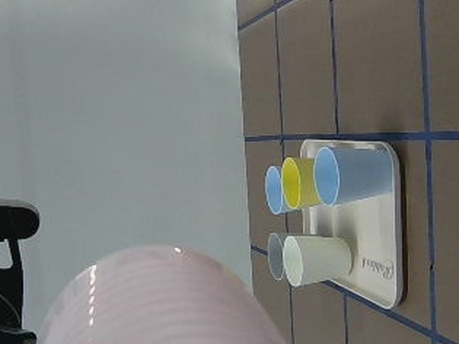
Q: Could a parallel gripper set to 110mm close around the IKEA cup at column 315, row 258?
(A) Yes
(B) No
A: A
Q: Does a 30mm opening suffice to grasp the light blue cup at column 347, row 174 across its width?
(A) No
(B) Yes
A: A
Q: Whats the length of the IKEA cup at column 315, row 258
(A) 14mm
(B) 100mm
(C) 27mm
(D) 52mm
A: B
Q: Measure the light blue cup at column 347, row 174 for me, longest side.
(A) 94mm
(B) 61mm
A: A
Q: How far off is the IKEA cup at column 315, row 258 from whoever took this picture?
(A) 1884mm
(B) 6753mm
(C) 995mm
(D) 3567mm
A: C
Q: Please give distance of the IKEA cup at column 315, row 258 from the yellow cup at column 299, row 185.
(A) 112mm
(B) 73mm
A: A
